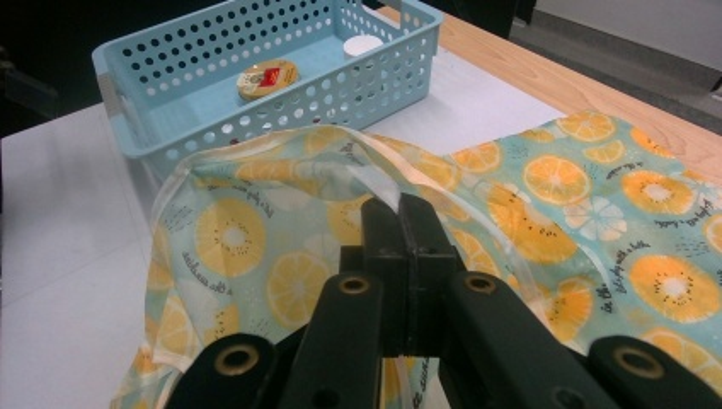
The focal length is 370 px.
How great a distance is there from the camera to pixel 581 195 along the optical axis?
28.9 centimetres

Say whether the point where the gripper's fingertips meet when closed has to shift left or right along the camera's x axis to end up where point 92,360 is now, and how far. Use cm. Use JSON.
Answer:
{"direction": "left", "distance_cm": 19.2}

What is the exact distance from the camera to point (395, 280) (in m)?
0.081

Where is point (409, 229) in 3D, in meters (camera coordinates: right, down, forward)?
(0.012, 0.006, 0.090)

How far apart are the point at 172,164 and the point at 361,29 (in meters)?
0.289

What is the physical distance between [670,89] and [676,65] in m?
0.085

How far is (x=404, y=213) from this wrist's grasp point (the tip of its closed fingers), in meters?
0.014

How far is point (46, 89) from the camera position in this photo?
304 millimetres

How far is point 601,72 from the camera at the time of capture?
1428 mm

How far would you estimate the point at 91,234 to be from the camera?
32.4cm

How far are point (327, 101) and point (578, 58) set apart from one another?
1575mm

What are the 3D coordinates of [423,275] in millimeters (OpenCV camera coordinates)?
(13, 15, 79)

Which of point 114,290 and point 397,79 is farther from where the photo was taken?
point 397,79

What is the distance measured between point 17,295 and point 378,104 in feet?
1.120

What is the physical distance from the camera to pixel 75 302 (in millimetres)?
282

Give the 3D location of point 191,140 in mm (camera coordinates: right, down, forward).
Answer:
(-125, -47, 273)

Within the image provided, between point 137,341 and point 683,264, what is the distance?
0.374 m

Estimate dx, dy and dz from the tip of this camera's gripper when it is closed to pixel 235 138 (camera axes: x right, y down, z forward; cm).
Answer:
(-10.8, -5.8, 18.2)

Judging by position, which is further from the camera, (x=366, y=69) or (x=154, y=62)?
(x=154, y=62)

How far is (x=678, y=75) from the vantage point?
52.04 inches

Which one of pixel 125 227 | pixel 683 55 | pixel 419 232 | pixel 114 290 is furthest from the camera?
pixel 683 55

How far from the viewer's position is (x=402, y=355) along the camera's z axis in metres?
0.082

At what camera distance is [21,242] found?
1.066 ft

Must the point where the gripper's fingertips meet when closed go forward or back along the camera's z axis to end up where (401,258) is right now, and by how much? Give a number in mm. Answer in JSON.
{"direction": "back", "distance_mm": 31}

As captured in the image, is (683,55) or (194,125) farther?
(683,55)

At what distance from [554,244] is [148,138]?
0.350 metres

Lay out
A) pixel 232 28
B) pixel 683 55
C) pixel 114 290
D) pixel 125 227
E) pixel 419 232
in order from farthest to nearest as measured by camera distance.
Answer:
pixel 683 55 > pixel 232 28 > pixel 125 227 > pixel 114 290 > pixel 419 232
